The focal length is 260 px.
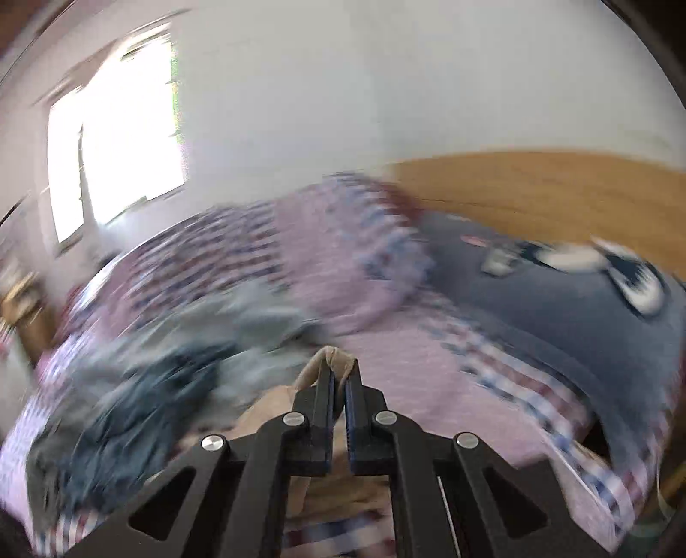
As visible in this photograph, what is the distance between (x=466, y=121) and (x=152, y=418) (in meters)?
1.26

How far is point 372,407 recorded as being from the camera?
8.9 centimetres

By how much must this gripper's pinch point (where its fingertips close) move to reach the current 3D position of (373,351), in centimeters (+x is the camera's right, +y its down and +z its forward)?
(7.1, 7.4, 40.1)

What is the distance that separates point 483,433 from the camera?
28.3 centimetres

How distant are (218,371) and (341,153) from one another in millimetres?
1162

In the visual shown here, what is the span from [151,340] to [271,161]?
95.7 cm

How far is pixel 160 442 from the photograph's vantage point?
0.33 meters

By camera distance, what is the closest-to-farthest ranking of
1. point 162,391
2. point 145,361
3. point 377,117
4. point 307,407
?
point 307,407, point 162,391, point 145,361, point 377,117

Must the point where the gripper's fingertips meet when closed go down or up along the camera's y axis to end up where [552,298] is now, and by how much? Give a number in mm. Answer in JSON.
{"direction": "up", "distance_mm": 35}

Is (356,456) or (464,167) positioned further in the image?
(464,167)

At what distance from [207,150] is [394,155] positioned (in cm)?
97.6

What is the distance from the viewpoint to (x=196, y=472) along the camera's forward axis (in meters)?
0.05

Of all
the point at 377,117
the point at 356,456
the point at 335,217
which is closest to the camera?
the point at 356,456

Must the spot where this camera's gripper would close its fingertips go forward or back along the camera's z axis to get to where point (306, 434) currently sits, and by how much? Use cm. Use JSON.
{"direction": "back", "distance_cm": 5.3}

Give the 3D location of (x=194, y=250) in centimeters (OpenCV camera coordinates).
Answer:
(-48.4, -15.9, 78.6)

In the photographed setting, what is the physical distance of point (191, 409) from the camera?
0.39 metres

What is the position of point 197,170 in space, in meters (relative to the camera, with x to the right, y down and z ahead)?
(-0.677, -0.613, 1.031)

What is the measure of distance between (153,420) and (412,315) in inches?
24.57

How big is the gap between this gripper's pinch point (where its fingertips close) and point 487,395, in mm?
354

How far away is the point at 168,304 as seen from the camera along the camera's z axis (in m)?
0.69

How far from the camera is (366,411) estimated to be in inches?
3.35

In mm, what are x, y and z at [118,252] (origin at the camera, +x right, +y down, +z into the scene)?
(-1114, -230, 975)

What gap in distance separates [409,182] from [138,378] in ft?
4.26

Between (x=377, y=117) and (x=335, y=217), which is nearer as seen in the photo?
(x=335, y=217)

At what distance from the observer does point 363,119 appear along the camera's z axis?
3.798ft

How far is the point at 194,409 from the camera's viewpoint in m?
0.40
